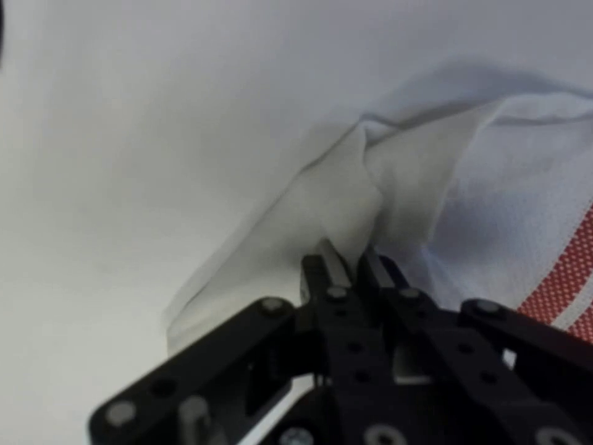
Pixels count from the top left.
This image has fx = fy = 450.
Prompt: Can you tell how far the spot at pixel [336, 232] is from the camera?
Options: 16.5 cm | 35.5 cm | 7.7 cm
Response: 16.5 cm

Prompt: Can you tell how far the spot at pixel [171, 140] is from the camera?
Options: 48.3 cm | 18.8 cm | 30.1 cm
Response: 18.8 cm

Prompt: Can you tell how far the spot at pixel [365, 404] is from the camera?
Options: 22.1 cm | 8.0 cm | 13.3 cm | 4.8 cm
Response: 8.0 cm

Prompt: Can you tell how far the spot at pixel [547, 130] is from the camera?
Options: 3.3 cm | 29.6 cm | 6.8 cm | 14.2 cm
Response: 14.2 cm

